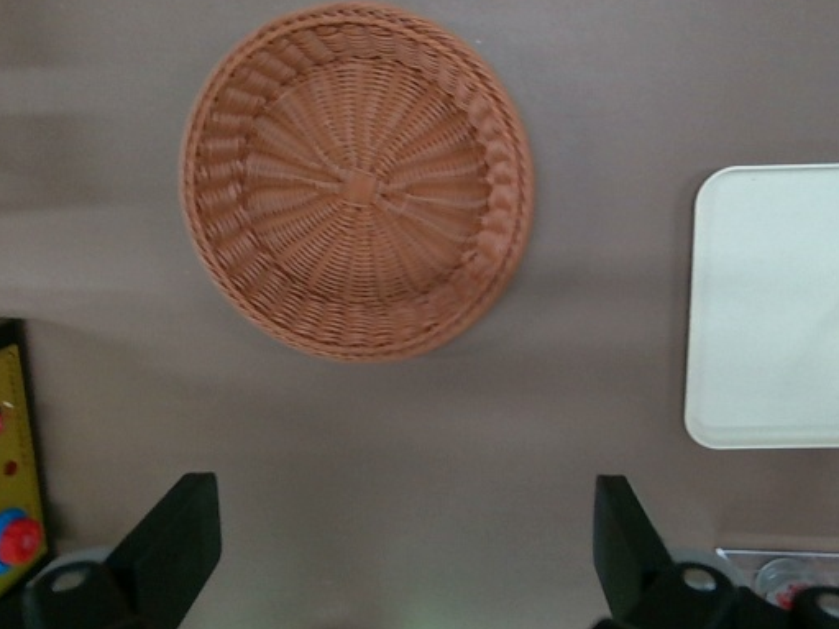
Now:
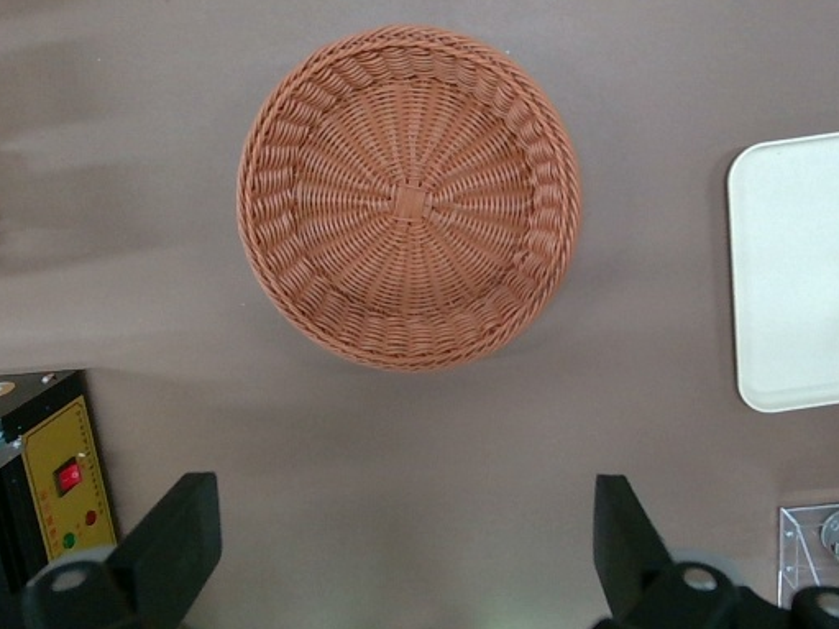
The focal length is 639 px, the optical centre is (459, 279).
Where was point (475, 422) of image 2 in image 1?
[409, 421]
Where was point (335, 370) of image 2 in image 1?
[273, 350]
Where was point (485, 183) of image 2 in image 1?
[439, 175]
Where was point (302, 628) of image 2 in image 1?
[218, 605]
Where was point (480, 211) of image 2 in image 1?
[431, 204]
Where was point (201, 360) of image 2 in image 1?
[139, 323]
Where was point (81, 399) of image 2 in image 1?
[14, 349]
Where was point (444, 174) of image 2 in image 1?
[397, 162]
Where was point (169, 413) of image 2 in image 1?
[104, 372]
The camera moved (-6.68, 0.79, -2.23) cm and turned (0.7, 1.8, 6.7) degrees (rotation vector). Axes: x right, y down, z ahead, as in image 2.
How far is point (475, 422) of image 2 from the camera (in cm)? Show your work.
Same point in image 1: (409, 421)
Lens distortion: small
Corrected for the turn = (409, 421) rotated by (-0.7, -1.8, -6.7) degrees = (406, 436)
Shift in x = 406 - 475 = -69 px
Pixels from centre = 406 - 459 = -53 px
Depth = (focal length · move right - pixels from centre · move ahead) / shift = (639 · (-6.68) - (-53) · (-2.23)) / (-69) = (-4268.52 - 118.19) / (-69) = -4386.71 / (-69) = 63.6 cm
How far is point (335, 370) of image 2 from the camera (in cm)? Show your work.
Same point in image 1: (273, 350)
Lens distortion: small
Corrected for the turn = (273, 350) rotated by (-0.7, -1.8, -6.7) degrees = (261, 381)
Shift in x = 261 - 335 = -74 px
Pixels from centre = 261 - 459 = -198 px
Depth = (focal length · move right - pixels from centre · move ahead) / shift = (639 · (-6.68) - (-198) · (-2.23)) / (-74) = (-4268.52 - 441.54) / (-74) = -4710.06 / (-74) = 63.6 cm
